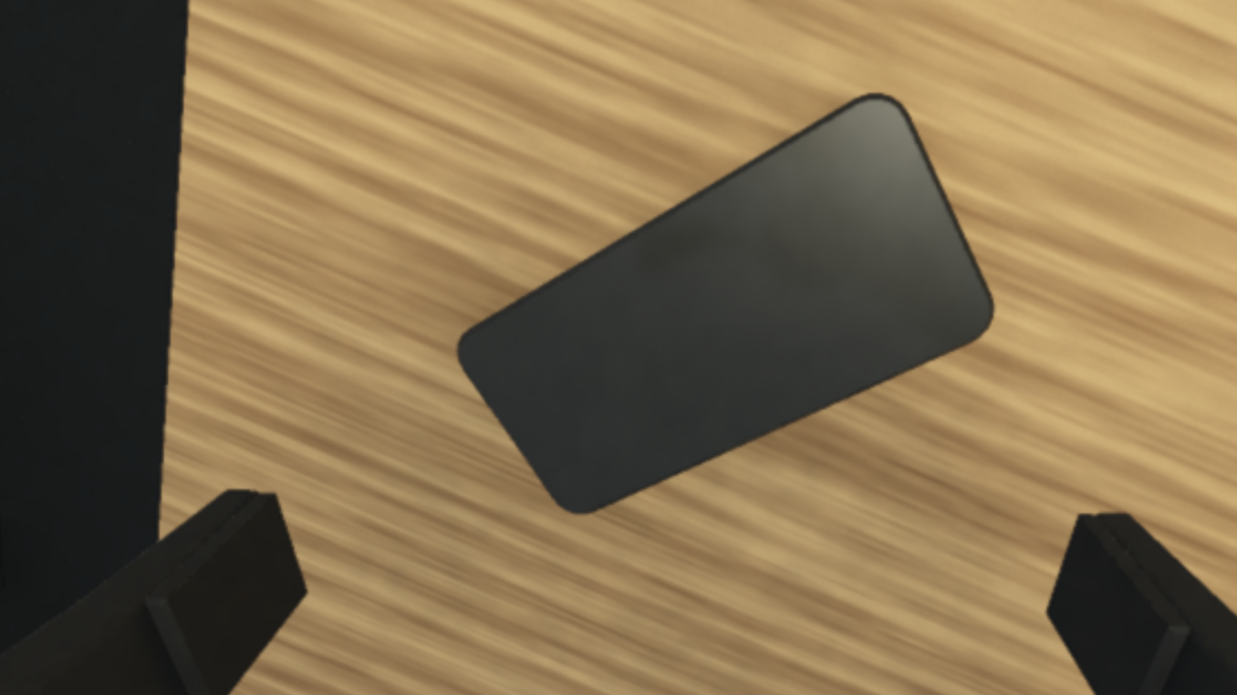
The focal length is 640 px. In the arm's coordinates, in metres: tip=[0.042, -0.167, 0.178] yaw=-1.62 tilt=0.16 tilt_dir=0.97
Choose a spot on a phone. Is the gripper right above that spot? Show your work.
Phone: pixel (735, 310)
Going straight down, the gripper lands at: (745, 334)
Error right in the image ~ -0.003 m
Error up in the image ~ 0.007 m
Image right, in the arm's axes = (cos(yaw), sin(yaw)) = (cos(-1.62), sin(-1.62)) = (-0.049, -0.999)
Image up, in the arm's axes = (-sin(yaw), cos(yaw)) = (0.999, -0.049)
Move = error right * image right + error up * image up = -0.003 * (-0.049, -0.999) + 0.007 * (0.999, -0.049) = (0.007, 0.003) m
New position = tip + move = (0.042, -0.167) + (0.007, 0.003) = (0.049, -0.164) m
Distance to move = sqrt(0.007**2 + 0.003**2) = 0.008 m
Lined up (within 0.02 m)? 0.008 < 0.02, so yes
